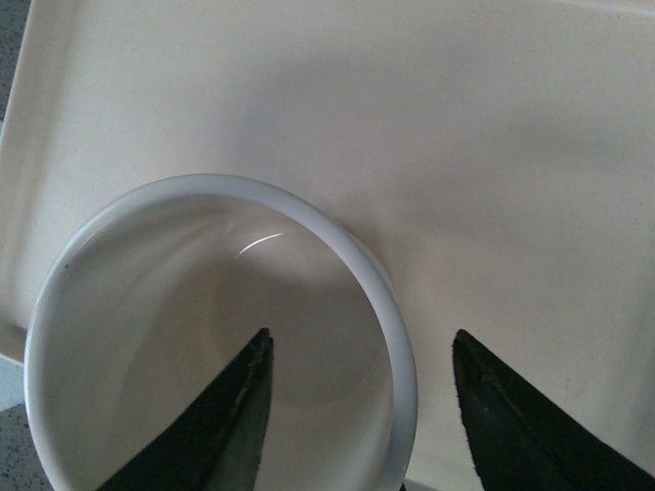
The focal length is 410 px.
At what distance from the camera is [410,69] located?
164 millimetres

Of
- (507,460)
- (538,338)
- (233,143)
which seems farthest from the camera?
(233,143)

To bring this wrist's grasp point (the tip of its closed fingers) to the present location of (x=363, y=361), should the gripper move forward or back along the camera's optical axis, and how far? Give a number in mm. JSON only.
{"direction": "forward", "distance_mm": 64}

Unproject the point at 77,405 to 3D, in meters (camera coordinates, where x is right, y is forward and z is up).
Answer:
(-0.063, 0.101, -0.039)

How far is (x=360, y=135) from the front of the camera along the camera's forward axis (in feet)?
0.548

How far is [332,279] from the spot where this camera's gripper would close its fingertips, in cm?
6.8

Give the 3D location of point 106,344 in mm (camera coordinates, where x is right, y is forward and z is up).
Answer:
(-62, 113, -26)

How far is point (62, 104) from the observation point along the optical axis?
192mm

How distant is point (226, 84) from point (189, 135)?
1.09 inches

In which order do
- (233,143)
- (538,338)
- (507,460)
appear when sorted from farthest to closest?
1. (233,143)
2. (538,338)
3. (507,460)

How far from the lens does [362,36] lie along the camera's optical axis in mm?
167

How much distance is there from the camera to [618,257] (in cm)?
15.0

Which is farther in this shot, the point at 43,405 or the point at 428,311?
the point at 428,311

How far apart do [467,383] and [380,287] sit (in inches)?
1.24

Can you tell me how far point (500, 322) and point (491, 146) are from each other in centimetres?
6.8

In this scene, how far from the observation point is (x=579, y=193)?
0.153m

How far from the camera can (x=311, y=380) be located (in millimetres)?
167

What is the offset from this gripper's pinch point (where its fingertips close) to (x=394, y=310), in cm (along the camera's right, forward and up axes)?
(0.5, -2.2, 1.1)

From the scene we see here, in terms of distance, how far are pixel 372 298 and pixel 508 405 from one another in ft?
0.104

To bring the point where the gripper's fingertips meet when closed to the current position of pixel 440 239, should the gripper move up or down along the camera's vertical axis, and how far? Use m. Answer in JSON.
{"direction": "up", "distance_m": 0.027}

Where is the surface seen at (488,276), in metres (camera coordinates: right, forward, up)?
(0.062, 0.158, -0.010)

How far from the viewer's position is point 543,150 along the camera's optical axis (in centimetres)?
15.5

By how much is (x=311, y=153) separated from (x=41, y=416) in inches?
4.93

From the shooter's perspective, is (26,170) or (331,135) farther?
(26,170)

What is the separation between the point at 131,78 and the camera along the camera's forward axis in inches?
7.30

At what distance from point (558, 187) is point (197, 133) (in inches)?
5.91

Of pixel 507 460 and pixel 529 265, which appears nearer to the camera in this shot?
pixel 507 460
